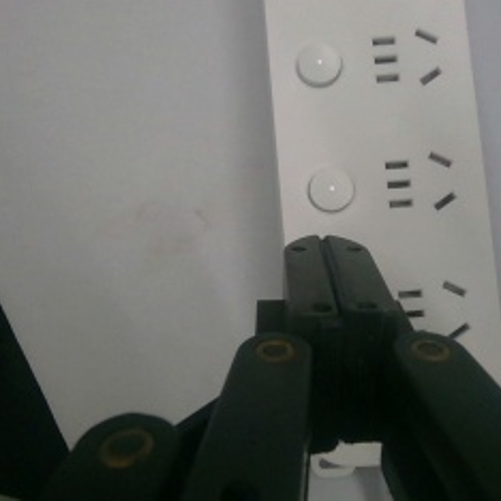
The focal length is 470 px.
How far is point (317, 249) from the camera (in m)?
0.119
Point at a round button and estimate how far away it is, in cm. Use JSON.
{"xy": [317, 58], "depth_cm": 15.4}
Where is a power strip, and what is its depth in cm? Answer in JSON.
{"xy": [373, 101], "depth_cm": 15.4}
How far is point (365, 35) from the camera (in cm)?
15.5
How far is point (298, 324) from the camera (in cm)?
7.8
